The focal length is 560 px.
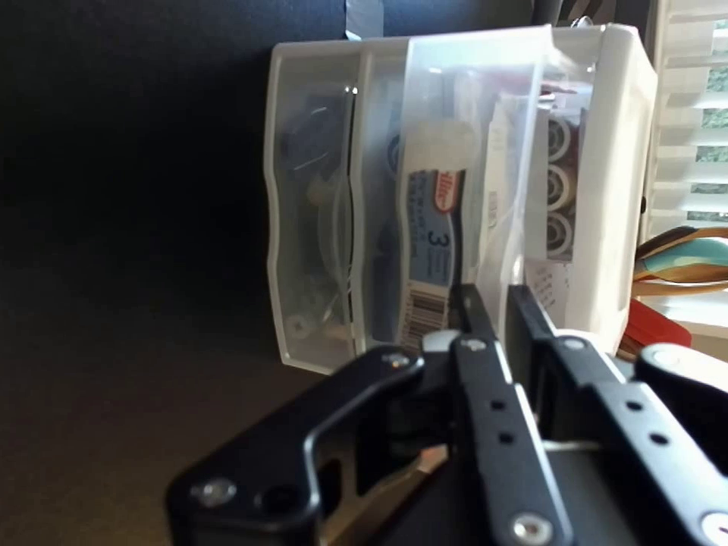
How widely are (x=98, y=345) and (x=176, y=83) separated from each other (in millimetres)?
116

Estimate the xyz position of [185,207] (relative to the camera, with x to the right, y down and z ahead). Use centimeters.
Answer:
(-8.1, -3.0, 26.0)

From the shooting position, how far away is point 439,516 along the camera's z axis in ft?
0.266

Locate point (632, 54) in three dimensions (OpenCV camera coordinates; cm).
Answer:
(10.6, -8.6, 21.5)

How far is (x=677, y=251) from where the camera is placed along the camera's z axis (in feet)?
1.527

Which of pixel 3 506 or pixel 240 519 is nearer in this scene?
pixel 240 519

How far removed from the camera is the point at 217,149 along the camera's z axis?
272mm

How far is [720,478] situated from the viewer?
0.246 feet

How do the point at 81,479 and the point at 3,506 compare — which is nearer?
the point at 3,506

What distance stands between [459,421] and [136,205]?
18.7 centimetres

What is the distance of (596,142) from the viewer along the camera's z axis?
0.700 feet

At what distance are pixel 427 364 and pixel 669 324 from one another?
569 millimetres

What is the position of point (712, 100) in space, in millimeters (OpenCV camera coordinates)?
(641, -318, 991)

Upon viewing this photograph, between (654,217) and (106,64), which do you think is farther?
(654,217)

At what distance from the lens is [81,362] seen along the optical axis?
22.5 centimetres

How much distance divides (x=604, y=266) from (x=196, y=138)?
189mm

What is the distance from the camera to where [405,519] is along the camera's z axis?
82 mm

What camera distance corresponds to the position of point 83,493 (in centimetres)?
23.1

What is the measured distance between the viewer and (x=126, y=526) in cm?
25.1

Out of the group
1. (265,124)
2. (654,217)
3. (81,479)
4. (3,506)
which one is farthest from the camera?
(654,217)

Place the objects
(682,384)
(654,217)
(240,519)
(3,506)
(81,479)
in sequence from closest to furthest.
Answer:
(240,519)
(682,384)
(3,506)
(81,479)
(654,217)

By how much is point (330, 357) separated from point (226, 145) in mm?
128

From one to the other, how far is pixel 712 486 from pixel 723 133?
117.4 centimetres
